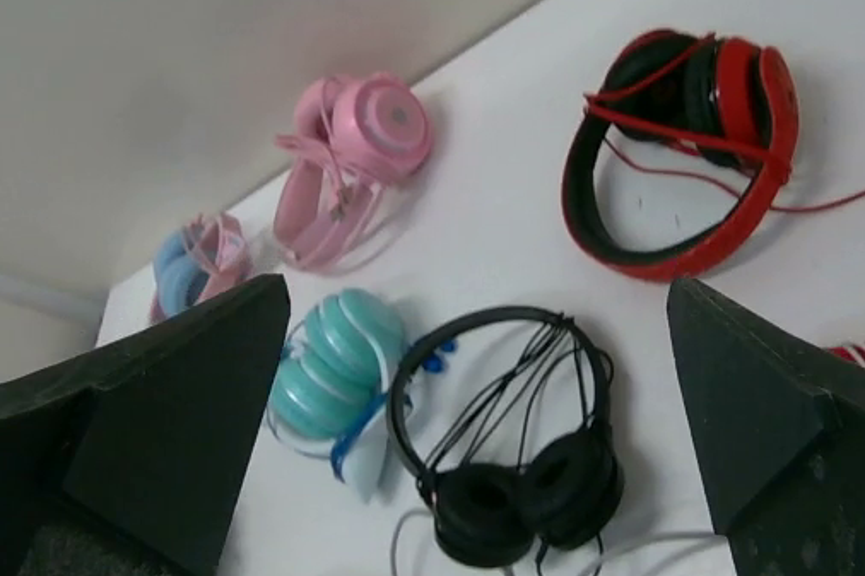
fingertip approach offset of the black headphones located at (559, 499) (mm): 38
lateral correction for the black headphones located at (559, 499): right
fingertips to the ear cup located at (482, 534) (mm): 309
